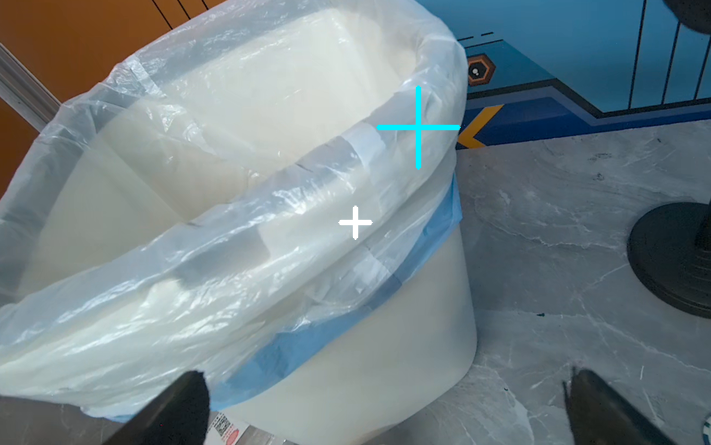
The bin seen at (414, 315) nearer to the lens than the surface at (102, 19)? yep
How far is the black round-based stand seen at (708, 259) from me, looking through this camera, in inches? 12.2 inches
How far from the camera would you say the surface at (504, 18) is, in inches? 15.9 inches
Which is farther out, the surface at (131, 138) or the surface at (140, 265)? the surface at (131, 138)
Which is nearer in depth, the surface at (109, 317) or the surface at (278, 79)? the surface at (109, 317)
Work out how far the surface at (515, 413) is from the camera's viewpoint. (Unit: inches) 12.7 inches
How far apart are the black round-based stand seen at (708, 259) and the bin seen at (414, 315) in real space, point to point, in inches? 11.5 inches
